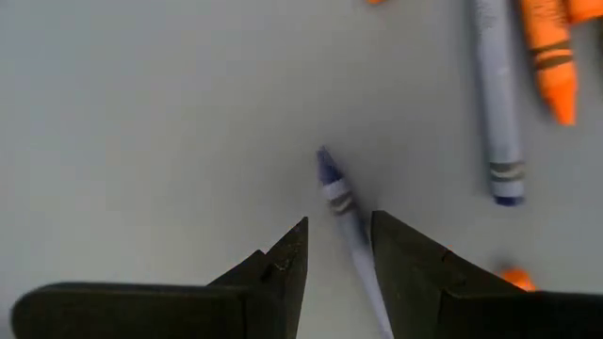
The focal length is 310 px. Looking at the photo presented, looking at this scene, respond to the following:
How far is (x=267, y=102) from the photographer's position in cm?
10.2

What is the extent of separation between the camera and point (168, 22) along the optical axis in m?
0.100

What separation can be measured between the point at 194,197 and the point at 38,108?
6.7cm

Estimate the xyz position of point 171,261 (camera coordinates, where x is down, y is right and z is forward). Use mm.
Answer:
(35, -53, 121)

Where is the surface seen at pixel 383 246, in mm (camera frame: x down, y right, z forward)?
(21, 23, 88)

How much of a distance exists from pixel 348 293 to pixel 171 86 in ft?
0.319

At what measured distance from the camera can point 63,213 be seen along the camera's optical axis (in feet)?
0.398

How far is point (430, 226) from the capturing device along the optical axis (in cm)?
10.4

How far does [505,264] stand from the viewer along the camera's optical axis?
0.343 ft

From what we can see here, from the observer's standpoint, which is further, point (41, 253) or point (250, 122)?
point (41, 253)

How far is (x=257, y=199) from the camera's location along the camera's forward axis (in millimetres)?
110

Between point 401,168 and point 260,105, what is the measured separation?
51mm

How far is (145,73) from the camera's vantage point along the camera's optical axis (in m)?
0.105

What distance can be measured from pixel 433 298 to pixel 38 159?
144mm

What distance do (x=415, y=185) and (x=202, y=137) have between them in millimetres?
75

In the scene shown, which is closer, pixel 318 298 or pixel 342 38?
pixel 342 38

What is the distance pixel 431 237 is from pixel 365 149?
0.039m

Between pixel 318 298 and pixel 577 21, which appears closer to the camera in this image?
pixel 577 21

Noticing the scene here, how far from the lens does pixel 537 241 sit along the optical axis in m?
0.100

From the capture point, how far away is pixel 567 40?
8.5cm

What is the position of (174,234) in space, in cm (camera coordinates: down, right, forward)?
(2.4, -5.0, 11.8)
